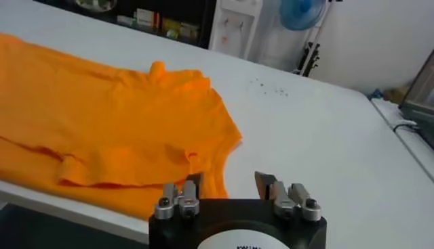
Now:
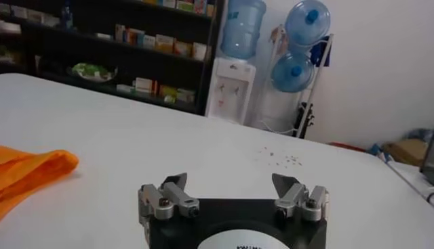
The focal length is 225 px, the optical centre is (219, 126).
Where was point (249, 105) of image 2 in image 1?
[254, 44]
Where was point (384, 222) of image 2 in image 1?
[347, 142]
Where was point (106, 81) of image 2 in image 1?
[105, 11]
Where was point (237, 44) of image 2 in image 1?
out of view
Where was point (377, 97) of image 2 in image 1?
[389, 39]
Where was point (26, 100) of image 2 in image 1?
[31, 24]
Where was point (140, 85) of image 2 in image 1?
[141, 17]
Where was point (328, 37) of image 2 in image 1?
out of view
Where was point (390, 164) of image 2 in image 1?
[374, 101]
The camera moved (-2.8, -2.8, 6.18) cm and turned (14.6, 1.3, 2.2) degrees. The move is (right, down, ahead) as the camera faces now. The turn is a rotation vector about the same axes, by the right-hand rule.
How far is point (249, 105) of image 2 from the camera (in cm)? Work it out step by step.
Match in image 1: (254, 44)
Lens distortion: small
Corrected for the turn = (254, 44) rotated by (-14.6, -1.3, -2.2) degrees = (245, 104)
Disparity in x = 245 − 249 = -4 px, too small to triangulate
Depth ≈ 195.4 cm
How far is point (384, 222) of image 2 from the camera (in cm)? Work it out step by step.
Match in image 1: (347, 142)
Lens distortion: small
Corrected for the turn = (347, 142) rotated by (-14.6, -1.3, -2.2) degrees = (348, 196)
Disparity in x = 348 − 384 = -36 px
Pixels from centre = 348 − 219 = 129 px
Depth = (focal length × move right − pixels from centre × move ahead) ÷ disparity = (225 × (-2.8) − 129 × 6.18) ÷ (-36) = (-630 − 797.22) ÷ (-36) = -1427.22 ÷ (-36) = 39.6 cm
